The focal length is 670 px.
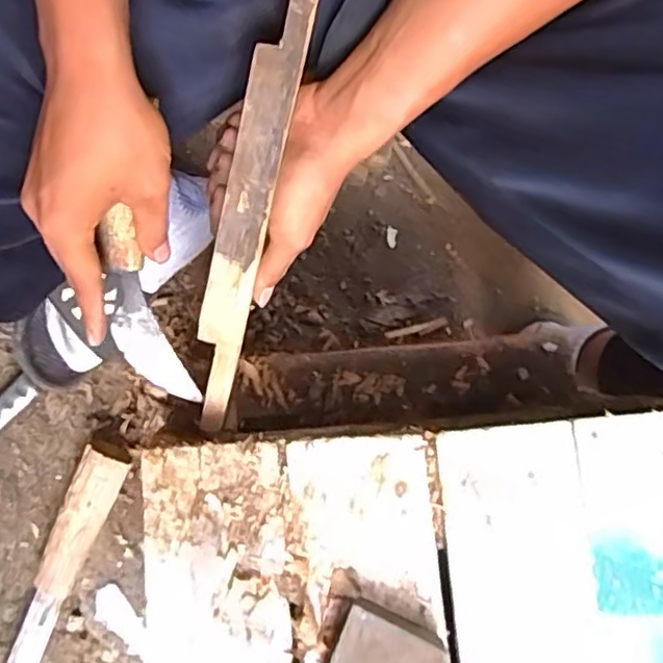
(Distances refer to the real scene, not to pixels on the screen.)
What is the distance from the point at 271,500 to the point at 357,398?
113 mm

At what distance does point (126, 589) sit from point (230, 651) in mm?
361

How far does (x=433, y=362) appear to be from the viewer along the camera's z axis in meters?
0.51

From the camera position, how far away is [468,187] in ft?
1.37

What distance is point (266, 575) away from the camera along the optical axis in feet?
1.37

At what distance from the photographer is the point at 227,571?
1.361 feet

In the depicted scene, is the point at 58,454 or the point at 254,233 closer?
the point at 254,233

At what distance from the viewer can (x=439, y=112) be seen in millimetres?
400

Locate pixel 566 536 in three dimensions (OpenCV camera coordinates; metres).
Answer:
(0.134, 0.114, 0.441)

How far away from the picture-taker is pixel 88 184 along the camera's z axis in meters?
0.34

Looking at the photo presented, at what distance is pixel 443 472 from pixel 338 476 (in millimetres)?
63

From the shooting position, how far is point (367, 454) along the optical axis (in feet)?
1.40

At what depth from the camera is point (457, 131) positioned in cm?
39.7

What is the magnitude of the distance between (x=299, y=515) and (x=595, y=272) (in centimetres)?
21.7

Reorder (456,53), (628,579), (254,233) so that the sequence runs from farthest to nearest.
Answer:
(628,579) > (254,233) > (456,53)

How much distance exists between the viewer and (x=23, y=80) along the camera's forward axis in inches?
13.73

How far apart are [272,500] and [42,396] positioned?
0.43m

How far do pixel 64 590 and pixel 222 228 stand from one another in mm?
490

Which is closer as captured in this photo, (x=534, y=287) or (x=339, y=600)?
(x=339, y=600)

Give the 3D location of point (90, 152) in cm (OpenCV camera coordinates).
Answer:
(-12.5, -9.3, 32.7)

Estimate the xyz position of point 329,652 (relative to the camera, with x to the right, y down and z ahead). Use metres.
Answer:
(-0.005, 0.173, 0.415)

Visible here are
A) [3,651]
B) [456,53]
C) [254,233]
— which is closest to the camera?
[456,53]
